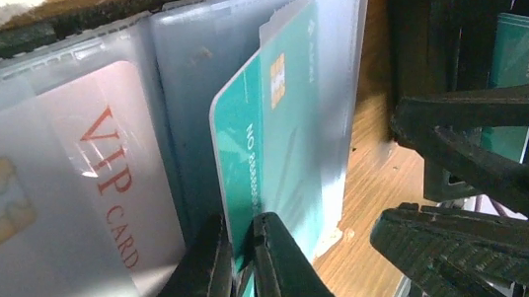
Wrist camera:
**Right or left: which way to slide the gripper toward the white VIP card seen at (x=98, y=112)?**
The answer is left.

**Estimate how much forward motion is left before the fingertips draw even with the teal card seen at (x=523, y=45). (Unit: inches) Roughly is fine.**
Approx. 3 in.

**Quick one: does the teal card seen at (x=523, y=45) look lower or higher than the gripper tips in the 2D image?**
The teal card seen at (x=523, y=45) is higher in the 2D image.

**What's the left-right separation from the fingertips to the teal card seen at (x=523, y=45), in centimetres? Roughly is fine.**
Maybe 11 cm to the right.

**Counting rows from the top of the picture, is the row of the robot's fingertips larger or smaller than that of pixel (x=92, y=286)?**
The row number is smaller for the robot's fingertips.

